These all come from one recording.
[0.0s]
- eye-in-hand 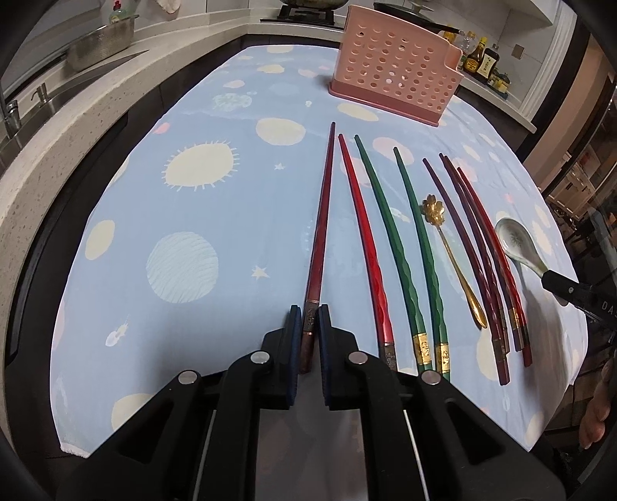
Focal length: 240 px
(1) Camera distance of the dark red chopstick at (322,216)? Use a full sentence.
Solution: Relative to the camera, the dark red chopstick at (322,216) sits at a depth of 16.3 cm.
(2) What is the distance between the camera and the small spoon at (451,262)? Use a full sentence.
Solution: The small spoon at (451,262) lies at roughly 16.3 cm from the camera.
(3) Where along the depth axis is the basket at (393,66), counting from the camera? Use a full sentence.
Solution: The camera's distance to the basket at (393,66) comes out to 23.1 cm.
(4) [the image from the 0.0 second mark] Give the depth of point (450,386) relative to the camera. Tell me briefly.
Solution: The camera sees point (450,386) at a depth of 5.9 cm.
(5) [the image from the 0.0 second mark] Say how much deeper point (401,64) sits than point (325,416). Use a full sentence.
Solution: Subtracting the depth of point (325,416) from that of point (401,64) gives 12.7 cm.
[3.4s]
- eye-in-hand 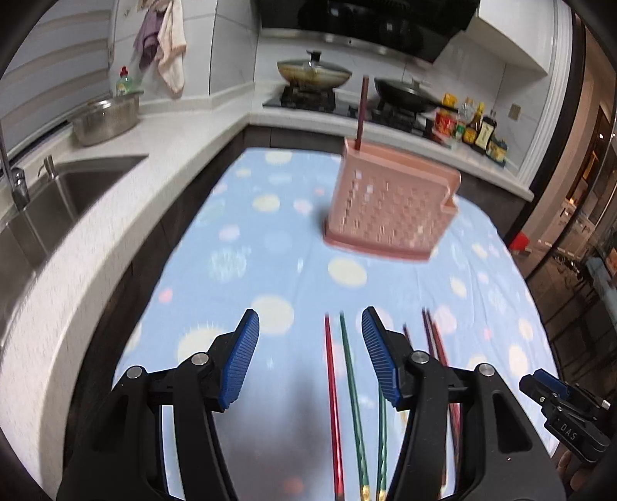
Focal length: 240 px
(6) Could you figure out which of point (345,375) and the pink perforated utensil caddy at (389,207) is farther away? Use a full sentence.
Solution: Depth comparison of point (345,375) and the pink perforated utensil caddy at (389,207): the farther is the pink perforated utensil caddy at (389,207).
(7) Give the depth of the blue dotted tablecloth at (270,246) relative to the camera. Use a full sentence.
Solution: From where the picture was taken, the blue dotted tablecloth at (270,246) is about 32.5 cm away.
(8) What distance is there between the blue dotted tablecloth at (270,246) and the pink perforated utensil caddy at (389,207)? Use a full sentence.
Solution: Taking depth into account, the blue dotted tablecloth at (270,246) and the pink perforated utensil caddy at (389,207) are 16.8 cm apart.
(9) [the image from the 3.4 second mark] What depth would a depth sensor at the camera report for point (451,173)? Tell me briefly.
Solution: Point (451,173) lies at roughly 30.1 cm from the camera.
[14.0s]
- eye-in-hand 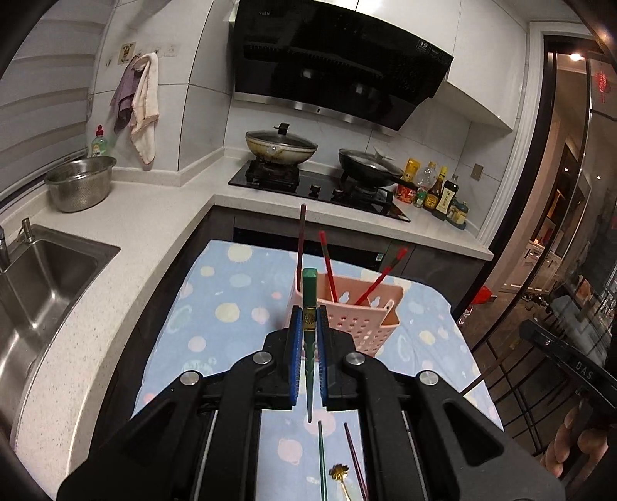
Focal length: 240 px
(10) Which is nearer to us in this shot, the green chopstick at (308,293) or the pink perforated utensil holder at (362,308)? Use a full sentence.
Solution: Of the green chopstick at (308,293) and the pink perforated utensil holder at (362,308), the one in front from the camera's view is the green chopstick.
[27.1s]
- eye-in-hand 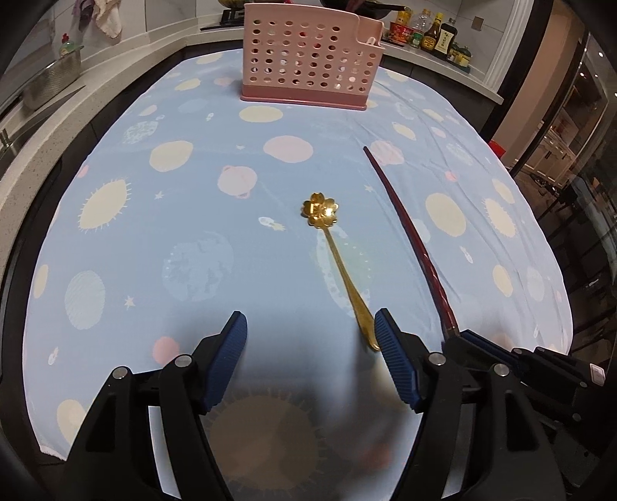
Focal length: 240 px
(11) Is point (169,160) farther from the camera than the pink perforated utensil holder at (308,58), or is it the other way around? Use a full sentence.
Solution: As for point (169,160) and the pink perforated utensil holder at (308,58), the farther away is the pink perforated utensil holder at (308,58).
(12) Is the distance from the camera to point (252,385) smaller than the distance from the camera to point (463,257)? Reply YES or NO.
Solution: YES
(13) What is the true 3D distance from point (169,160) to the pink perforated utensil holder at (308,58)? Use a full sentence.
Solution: Going straight from point (169,160) to the pink perforated utensil holder at (308,58) covers 20.5 cm.
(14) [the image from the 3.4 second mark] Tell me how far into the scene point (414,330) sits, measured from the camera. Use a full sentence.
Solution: The estimated depth of point (414,330) from the camera is 26.4 cm.
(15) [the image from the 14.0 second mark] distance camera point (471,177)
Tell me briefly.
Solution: The image puts point (471,177) at a depth of 115.7 cm.
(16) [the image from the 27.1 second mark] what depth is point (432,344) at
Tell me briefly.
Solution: Along the camera's viewing axis, point (432,344) is 13.7 cm out.
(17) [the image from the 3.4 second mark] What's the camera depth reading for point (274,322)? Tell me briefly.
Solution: The distance between the lens and point (274,322) is 24.8 cm.
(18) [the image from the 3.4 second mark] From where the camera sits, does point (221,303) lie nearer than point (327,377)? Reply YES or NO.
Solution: NO
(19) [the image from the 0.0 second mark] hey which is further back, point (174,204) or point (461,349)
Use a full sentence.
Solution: Measured from the camera, the farther of point (174,204) and point (461,349) is point (174,204).
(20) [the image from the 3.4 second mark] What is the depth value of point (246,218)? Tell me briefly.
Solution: The depth at point (246,218) is 35.8 cm.
